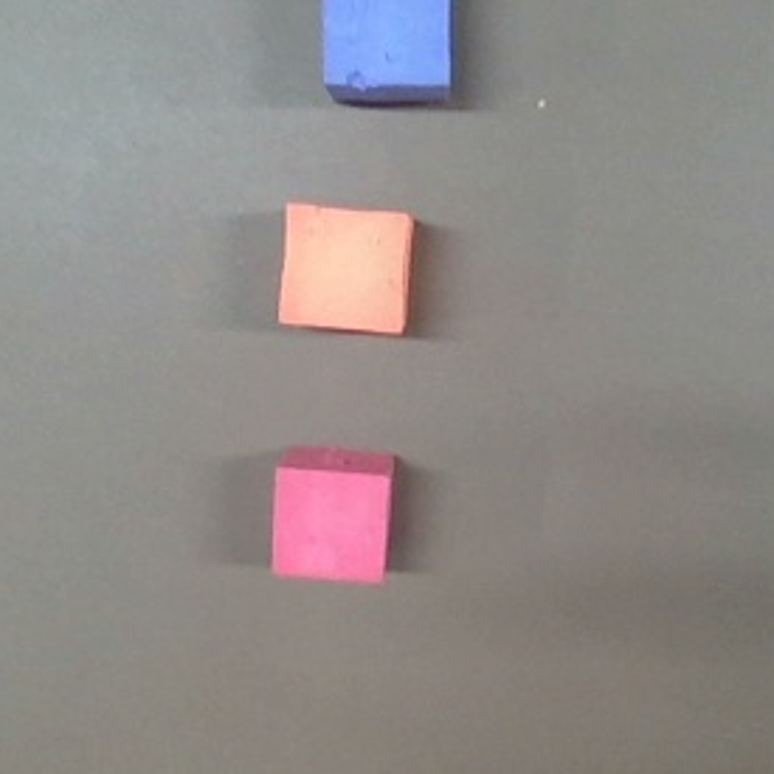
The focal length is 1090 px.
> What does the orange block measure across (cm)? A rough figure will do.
Maybe 7 centimetres.
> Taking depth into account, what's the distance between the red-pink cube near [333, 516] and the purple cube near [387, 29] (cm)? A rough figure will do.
It's about 24 centimetres.
